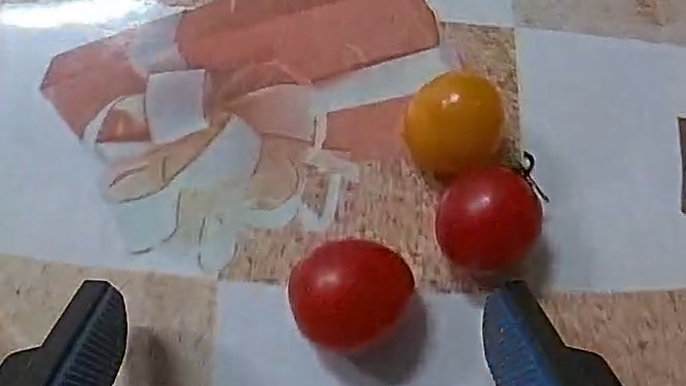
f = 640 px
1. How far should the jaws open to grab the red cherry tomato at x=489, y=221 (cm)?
2.1
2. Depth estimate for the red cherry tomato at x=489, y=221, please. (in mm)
117
